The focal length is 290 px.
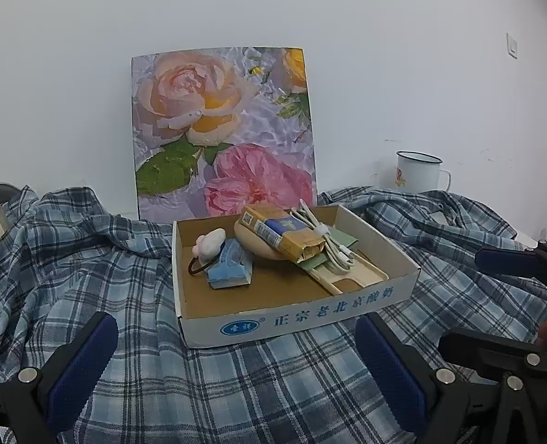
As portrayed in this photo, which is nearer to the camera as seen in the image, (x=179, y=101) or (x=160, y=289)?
(x=160, y=289)

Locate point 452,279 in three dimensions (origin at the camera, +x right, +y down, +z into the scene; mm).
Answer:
(230, 69, 309)

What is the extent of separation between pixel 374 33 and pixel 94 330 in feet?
2.319

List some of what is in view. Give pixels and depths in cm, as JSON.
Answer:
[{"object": "cardboard tray", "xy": [298, 322], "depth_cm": 23.5}, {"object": "plaid shirt", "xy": [237, 420], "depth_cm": 16.2}]

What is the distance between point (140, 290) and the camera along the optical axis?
0.935 feet

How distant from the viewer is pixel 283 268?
1.096 ft

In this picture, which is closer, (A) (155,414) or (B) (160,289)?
(A) (155,414)

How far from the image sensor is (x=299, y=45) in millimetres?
490

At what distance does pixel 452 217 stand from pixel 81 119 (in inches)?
28.05

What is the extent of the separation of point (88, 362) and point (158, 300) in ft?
0.662

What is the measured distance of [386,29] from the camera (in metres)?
0.522

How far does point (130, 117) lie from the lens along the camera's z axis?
443 millimetres

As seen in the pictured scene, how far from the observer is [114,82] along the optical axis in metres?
0.410

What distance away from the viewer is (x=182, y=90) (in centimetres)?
41.3

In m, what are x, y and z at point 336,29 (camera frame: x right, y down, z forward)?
(0.146, -0.403, 0.496)

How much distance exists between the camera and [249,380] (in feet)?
0.642

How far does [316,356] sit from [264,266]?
13.9 centimetres

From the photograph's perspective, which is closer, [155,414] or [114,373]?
[155,414]
